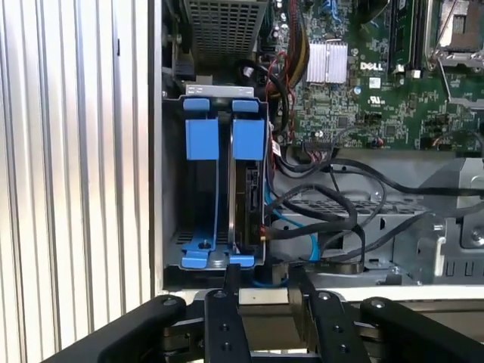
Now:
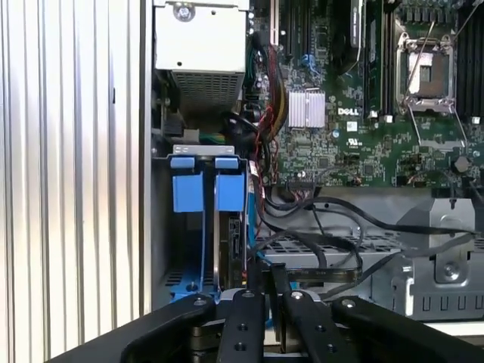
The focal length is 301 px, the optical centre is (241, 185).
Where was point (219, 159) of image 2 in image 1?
[237, 102]
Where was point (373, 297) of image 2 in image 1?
[394, 261]
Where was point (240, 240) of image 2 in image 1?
[258, 193]
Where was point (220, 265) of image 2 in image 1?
[236, 219]
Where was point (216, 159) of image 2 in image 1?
[234, 101]
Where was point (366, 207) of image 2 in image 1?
[385, 171]
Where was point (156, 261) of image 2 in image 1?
[167, 216]
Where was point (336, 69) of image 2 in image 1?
[362, 16]
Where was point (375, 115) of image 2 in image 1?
[402, 69]
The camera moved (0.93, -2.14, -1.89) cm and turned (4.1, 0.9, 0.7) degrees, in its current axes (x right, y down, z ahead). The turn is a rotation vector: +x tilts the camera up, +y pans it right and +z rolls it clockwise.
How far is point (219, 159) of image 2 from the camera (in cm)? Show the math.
Same point in image 1: (237, 102)
Lens distortion: small
Without the rotation = (237, 102) rotated by (-4.1, -0.9, -0.7) degrees = (232, 125)
Parallax in y = 125 - 159 = -34 px
Pixels from centre = 125 - 185 = -60 px
Depth = (focal length * move down - pixels from centre * move ahead) / parallax = (301 * (-2.14) - (-60) * (-1.89)) / (-34) = (-644.14 - 113.4) / (-34) = -757.54 / (-34) = 22.3 cm
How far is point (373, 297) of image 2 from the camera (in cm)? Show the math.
Same point in image 1: (394, 261)
Lens distortion: small
Without the rotation = (394, 261) rotated by (-4.1, -0.9, -0.7) degrees = (392, 282)
Parallax in x = 392 - 373 = 19 px
Pixels from centre = 392 - 241 = 151 px
Depth = (focal length * move right - pixels from centre * move ahead) / parallax = (301 * 0.93 - 151 * (-1.89)) / 19 = (279.93 - (-285.39)) / 19 = 565.32 / 19 = 29.8 cm
